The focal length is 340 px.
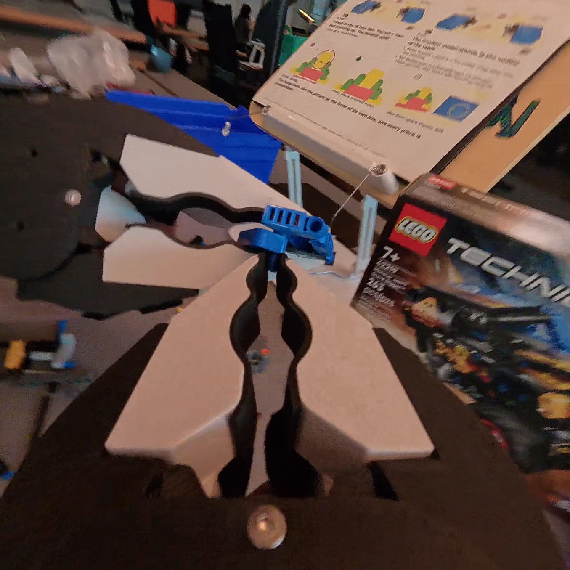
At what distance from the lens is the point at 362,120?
14.50 inches

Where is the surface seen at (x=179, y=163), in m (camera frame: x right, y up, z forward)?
(-0.047, 0.054, 0.149)

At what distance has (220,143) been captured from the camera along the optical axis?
0.590 meters

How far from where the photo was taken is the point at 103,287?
14.0 centimetres

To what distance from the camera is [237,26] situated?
177.38 inches

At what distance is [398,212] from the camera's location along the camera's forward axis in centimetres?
24.8

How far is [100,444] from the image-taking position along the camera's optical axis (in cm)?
6.2

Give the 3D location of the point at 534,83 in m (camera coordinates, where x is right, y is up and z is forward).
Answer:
(0.219, 0.178, 0.313)

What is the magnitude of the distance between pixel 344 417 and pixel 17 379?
0.297m

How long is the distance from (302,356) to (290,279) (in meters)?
0.037

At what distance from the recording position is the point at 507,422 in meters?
0.269

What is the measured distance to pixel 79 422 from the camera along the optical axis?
0.215 ft

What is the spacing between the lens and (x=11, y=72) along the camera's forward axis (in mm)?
793

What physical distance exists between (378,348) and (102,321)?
318 mm

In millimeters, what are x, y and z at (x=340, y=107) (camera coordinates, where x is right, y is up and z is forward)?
(61, 200, 389)

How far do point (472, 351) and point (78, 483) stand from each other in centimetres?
26.9

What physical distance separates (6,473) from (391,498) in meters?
0.258
